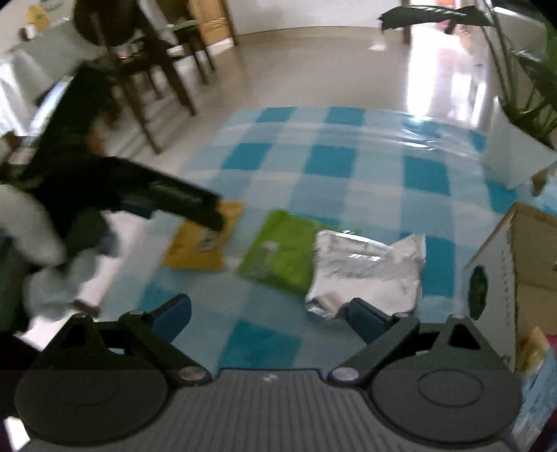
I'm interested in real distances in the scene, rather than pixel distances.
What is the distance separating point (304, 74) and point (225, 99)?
468mm

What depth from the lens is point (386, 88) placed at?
1014 millimetres

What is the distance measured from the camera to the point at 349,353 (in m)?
0.17

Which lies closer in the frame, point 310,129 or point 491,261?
point 491,261

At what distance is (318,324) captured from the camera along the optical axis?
18.5 cm

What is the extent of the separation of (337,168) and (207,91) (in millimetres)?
1426

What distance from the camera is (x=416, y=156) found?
0.26m

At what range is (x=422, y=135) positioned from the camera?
11.16 inches

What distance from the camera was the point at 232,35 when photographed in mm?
2178

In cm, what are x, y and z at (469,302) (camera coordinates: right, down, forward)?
(15.1, 4.9, 15.0)

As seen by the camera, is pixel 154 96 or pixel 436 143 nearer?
pixel 436 143

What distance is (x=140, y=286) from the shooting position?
9.65 inches

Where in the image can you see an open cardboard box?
(504, 271)

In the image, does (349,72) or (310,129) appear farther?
(349,72)

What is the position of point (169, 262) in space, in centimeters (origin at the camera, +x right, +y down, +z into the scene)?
(-10.1, 2.5, 24.4)

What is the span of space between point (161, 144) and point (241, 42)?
2091mm

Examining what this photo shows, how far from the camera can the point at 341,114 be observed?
34.1 centimetres

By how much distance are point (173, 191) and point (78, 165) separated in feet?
0.22

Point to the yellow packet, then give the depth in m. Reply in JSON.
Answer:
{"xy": [198, 246], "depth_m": 0.241}
